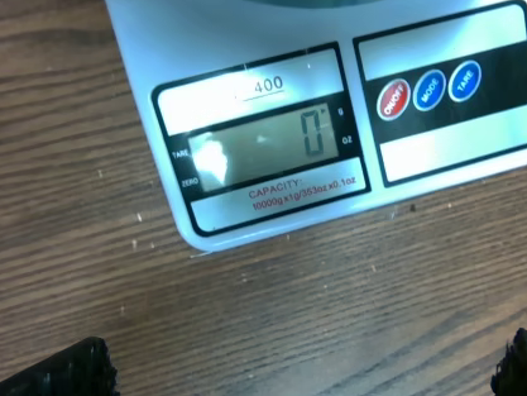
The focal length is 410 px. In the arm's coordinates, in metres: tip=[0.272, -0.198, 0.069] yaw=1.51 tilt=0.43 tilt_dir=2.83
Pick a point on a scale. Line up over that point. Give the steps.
Scale: pixel (336, 100)
Spot straight below the gripper: (292, 290)
Error right in the image ≈ 0.015 m
Error up in the image ≈ 0.074 m
Image right, in the arm's axes = (cos(yaw), sin(yaw)) = (cos(1.51), sin(1.51)) = (0.061, 0.998)
Image up, in the arm's axes = (-sin(yaw), cos(yaw)) = (-0.998, 0.061)
Move = error right · image right + error up · image up = 0.015 · (0.061, 0.998) + 0.074 · (-0.998, 0.061) = (-0.073, 0.019) m
Target = tip + move = (0.272, -0.198) + (-0.073, 0.019) = (0.199, -0.179) m
Length of the move = √((-0.073)² + 0.019²) = 0.075 m
Lined up to begin with (within 0.02 m)? 0.075 ≥ 0.02, so no
